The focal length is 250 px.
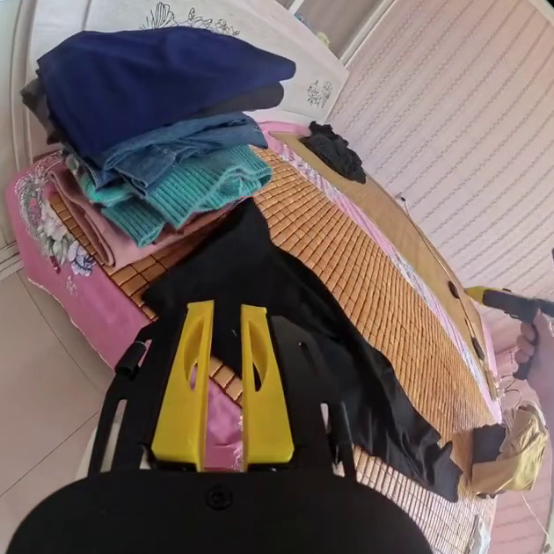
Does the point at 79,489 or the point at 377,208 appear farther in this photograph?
the point at 377,208

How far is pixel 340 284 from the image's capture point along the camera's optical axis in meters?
0.698

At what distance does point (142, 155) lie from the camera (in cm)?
25.8

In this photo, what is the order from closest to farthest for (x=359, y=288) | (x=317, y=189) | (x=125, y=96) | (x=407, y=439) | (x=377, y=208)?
(x=125, y=96)
(x=407, y=439)
(x=359, y=288)
(x=317, y=189)
(x=377, y=208)

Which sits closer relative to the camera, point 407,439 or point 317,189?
point 407,439

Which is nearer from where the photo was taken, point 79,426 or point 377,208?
point 79,426

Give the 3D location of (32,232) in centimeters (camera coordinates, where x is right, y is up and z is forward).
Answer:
(-50.6, 11.3, 35.1)

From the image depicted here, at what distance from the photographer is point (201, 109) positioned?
0.276 meters

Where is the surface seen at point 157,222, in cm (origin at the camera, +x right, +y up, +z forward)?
(-16.7, 8.1, 32.2)

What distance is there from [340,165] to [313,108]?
1.625ft

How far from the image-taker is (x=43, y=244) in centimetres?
33.3

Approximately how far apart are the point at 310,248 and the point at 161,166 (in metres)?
0.503

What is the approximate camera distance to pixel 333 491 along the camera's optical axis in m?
0.045

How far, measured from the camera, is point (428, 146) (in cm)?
164.1

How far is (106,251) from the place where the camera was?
1.089 ft

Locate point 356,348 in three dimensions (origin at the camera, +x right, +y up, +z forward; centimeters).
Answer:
(17.8, -15.2, 52.1)

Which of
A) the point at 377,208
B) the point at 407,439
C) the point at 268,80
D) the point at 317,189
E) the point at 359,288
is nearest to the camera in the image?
the point at 268,80

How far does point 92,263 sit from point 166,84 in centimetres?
29.4

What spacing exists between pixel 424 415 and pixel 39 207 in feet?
3.732

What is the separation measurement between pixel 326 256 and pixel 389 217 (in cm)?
99.7

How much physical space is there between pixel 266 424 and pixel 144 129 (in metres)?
0.315

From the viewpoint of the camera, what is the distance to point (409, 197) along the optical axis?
1.891 meters

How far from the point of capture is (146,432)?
5.4 cm
